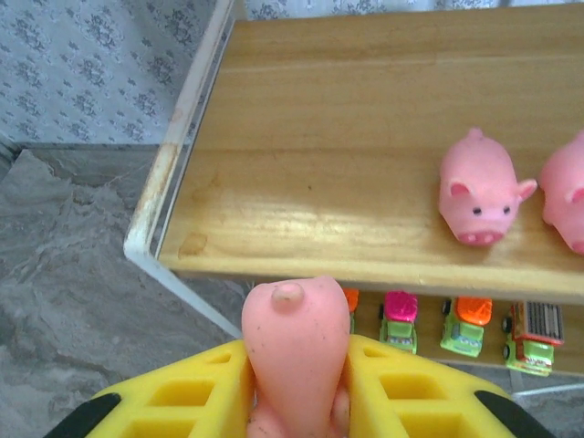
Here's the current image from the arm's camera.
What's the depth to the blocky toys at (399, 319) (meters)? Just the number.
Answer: 0.281
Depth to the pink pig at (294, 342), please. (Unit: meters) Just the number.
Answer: 0.078
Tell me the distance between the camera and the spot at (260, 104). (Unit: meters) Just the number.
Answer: 0.218
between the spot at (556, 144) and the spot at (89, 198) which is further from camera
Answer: spot at (89, 198)
